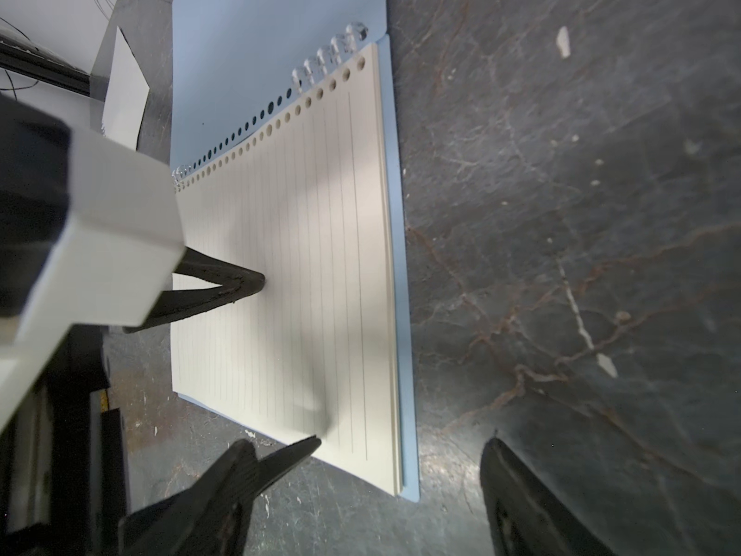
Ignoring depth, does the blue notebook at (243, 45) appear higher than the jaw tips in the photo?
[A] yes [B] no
A
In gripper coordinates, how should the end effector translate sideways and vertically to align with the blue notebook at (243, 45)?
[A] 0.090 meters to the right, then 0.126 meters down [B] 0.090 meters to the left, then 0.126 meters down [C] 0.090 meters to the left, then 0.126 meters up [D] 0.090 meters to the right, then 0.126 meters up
C
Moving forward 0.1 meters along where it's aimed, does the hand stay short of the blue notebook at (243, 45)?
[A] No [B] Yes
B
